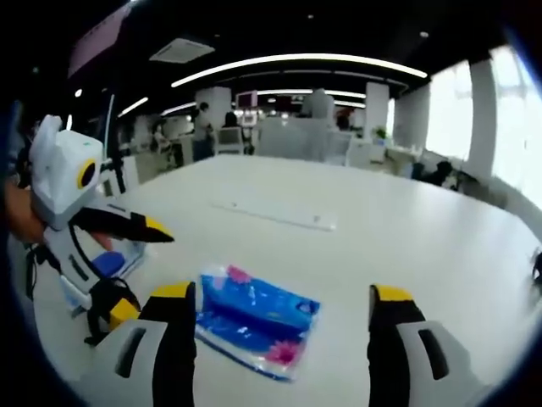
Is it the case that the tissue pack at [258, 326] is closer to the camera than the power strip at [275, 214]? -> yes
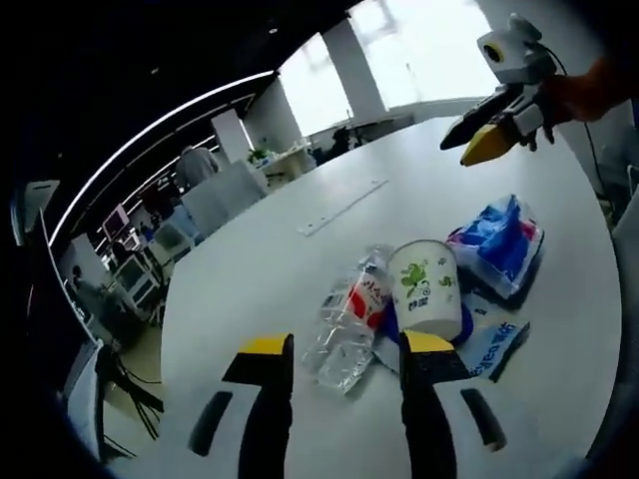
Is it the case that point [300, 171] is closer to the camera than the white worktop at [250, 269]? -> no
